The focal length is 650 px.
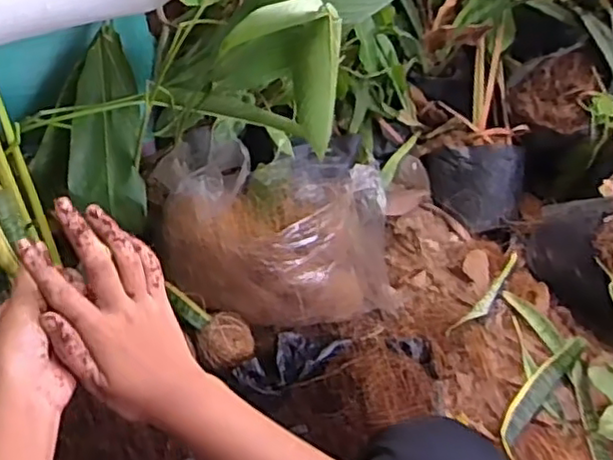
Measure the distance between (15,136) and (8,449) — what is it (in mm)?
440

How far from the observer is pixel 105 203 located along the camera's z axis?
89.2cm

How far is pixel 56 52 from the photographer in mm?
880

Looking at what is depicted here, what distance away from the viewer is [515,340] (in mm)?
1096

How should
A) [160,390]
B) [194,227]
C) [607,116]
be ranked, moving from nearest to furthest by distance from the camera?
[160,390]
[194,227]
[607,116]

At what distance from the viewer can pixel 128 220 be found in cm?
91.3

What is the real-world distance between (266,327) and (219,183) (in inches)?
9.41

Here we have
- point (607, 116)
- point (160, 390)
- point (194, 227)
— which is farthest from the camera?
point (607, 116)

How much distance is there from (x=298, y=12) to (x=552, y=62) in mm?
674

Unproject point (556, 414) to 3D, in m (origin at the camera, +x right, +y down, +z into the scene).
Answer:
(0.349, 0.263, 1.035)

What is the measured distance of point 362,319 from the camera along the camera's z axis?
1.08 m

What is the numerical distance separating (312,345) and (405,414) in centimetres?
15.5

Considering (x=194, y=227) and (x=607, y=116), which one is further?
(x=607, y=116)

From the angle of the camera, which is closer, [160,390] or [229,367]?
[160,390]

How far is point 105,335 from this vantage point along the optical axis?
0.44 meters

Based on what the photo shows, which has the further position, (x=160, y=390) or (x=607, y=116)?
(x=607, y=116)

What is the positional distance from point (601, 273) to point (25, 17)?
872mm

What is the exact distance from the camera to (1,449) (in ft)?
1.29

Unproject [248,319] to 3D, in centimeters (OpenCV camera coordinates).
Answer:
(-9.3, 13.1, 98.0)

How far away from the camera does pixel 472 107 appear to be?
1202 millimetres

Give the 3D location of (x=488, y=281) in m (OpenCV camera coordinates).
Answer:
(0.287, 0.081, 1.143)

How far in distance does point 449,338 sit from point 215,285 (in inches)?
15.08

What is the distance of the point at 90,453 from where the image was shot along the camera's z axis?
855mm
